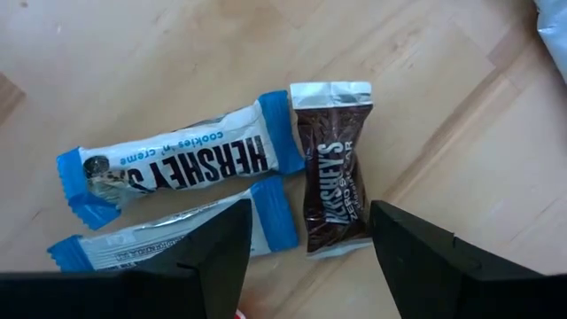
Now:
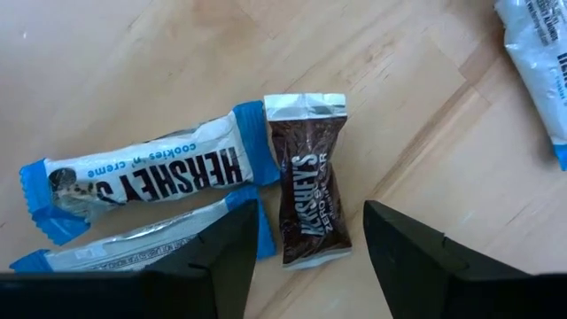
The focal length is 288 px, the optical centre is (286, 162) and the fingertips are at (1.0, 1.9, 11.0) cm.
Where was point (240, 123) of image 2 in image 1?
[265, 112]
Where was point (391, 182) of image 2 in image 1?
[415, 172]
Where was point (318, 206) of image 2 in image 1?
[343, 195]
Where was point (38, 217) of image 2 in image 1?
[74, 203]
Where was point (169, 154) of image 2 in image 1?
[197, 142]
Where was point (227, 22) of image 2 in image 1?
[252, 13]
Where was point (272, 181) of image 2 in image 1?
[296, 169]
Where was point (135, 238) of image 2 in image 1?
[163, 226]
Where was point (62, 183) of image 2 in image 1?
[96, 170]
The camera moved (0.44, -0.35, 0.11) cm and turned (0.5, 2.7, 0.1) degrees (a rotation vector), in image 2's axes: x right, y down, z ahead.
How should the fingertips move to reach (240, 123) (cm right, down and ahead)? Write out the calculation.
Same point in image 1: (265, 112)
Lens distortion: small
Without the rotation = (265, 112) rotated by (-0.5, -2.7, -0.1) degrees = (251, 114)
Parallax in x = 251 - 240 = 11 px
Pixels from centre = 251 - 286 = -35 px
Depth = (focal length · move right - pixels from centre · move ahead) / parallax = (288 · 0.44 - (-35) · 0.11) / 11 = (126.72 - (-3.85)) / 11 = 130.57 / 11 = 11.9 cm
Right of the camera = (x - centre x) · depth / focal length = (240 - 286) · 11.9 / 288 = -1.9 cm
Down from the camera = (y - centre y) · depth / focal length = (123 - 162) · 11.9 / 288 = -1.6 cm
From the fingertips = (right, down, depth) - fingertips = (-1.9, -1.6, 11.9) - (1.0, 1.9, 11.0) = (-2.9, -3.5, 0.9) cm
Between the fingers? no
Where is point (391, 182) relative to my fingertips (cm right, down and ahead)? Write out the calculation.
Same point in image 1: (415, 172)
Lens distortion: small
Without the rotation = (415, 172) rotated by (-0.5, -2.7, -0.1) degrees = (399, 174)
Parallax in x = 399 - 391 = 8 px, too small to triangulate
Estimated depth ≈ 12.6 cm
Right of the camera = (x - centre x) · depth / focal length = (391 - 286) · 12.6 / 288 = 4.6 cm
Down from the camera = (y - centre y) · depth / focal length = (182 - 162) · 12.6 / 288 = 0.9 cm
From the fingertips = (right, down, depth) - fingertips = (4.6, 0.9, 12.6) - (1.0, 1.9, 11.0) = (3.6, -1.0, 1.6) cm
Between the fingers? no
